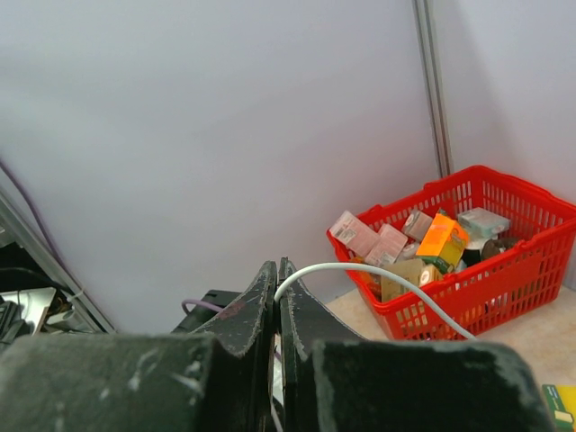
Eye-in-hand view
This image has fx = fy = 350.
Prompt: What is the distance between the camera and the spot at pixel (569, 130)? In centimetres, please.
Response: I'd estimate 66.2 cm.

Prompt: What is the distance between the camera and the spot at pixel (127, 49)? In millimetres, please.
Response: 676 mm or so.

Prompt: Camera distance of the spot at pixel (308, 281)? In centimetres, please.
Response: Depth: 103.7 cm.

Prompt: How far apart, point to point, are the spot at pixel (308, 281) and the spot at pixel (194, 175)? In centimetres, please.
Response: That's roughly 45.5 cm.

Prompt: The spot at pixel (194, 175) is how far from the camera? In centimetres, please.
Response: Roughly 81.0 cm.

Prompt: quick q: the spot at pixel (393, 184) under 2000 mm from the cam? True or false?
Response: true

